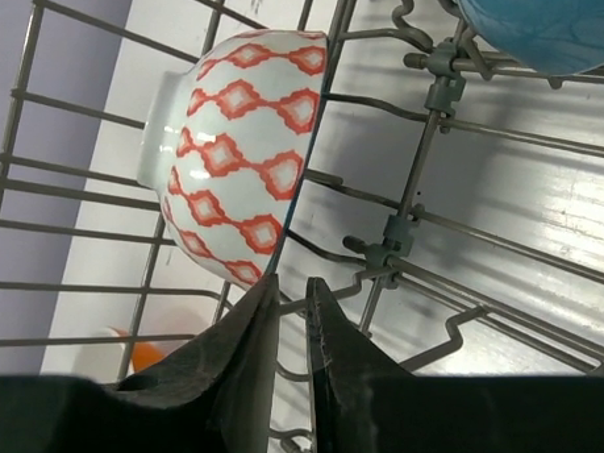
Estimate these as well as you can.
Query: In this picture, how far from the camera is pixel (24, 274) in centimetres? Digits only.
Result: 61.2
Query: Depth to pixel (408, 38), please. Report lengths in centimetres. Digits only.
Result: 21.7
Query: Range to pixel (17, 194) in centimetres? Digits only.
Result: 58.6
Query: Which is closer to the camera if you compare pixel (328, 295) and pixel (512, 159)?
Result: pixel (328, 295)
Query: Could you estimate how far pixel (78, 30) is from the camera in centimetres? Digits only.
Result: 58.8
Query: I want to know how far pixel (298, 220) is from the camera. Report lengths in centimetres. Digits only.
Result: 31.7
